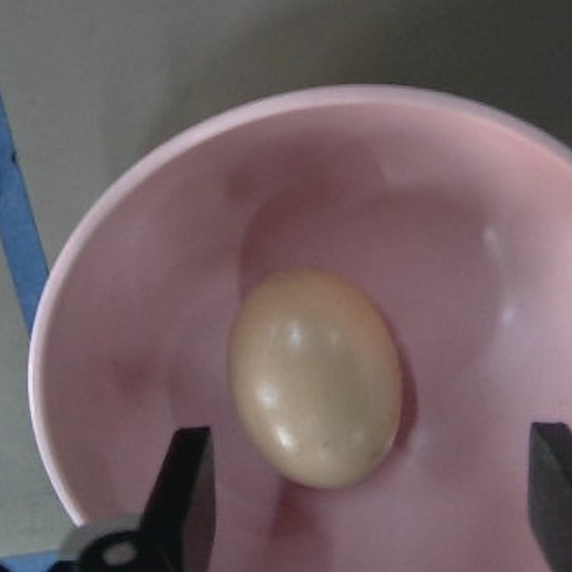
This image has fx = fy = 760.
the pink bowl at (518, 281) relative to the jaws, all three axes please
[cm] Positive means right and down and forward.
4.0, -3.1, 3.4

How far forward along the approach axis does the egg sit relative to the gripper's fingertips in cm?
2.3

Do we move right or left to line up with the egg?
left

